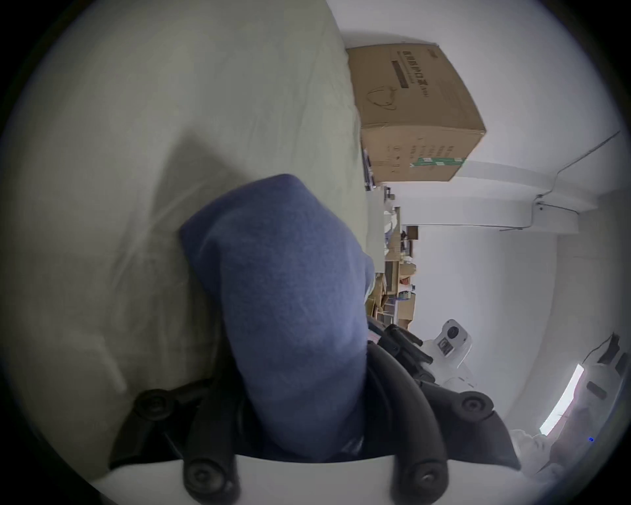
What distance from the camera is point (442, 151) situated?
58.5cm

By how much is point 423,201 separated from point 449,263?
1.031 metres

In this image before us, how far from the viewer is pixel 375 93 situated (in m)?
0.519

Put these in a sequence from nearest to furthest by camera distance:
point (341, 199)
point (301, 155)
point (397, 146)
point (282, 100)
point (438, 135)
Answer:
point (282, 100)
point (301, 155)
point (341, 199)
point (438, 135)
point (397, 146)

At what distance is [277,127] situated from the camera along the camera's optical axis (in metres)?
0.092

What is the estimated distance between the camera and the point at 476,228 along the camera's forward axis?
7.245 ft

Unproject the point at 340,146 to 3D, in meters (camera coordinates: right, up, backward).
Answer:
(0.037, 0.159, -0.248)

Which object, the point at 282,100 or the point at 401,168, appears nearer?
the point at 282,100

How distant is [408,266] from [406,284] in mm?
259

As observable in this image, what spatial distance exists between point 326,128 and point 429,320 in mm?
3045

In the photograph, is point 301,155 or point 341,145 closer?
point 301,155

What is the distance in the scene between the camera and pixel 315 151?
0.502ft

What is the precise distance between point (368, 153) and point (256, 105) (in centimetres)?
76.2

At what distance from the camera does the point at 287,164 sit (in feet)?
0.355

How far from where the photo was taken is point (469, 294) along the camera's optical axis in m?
2.192

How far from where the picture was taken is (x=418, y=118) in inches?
18.52

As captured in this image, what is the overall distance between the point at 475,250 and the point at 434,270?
0.777 meters

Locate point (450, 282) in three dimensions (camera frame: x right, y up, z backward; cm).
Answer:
(203.3, -44.2, -234.1)

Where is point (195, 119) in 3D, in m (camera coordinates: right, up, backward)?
(-0.041, 0.045, -0.043)

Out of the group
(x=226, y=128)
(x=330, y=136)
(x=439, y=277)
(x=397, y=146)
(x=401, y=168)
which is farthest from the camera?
(x=439, y=277)

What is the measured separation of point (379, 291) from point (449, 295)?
1628 millimetres

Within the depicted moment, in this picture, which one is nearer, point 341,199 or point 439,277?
point 341,199

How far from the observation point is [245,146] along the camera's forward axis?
0.227 feet
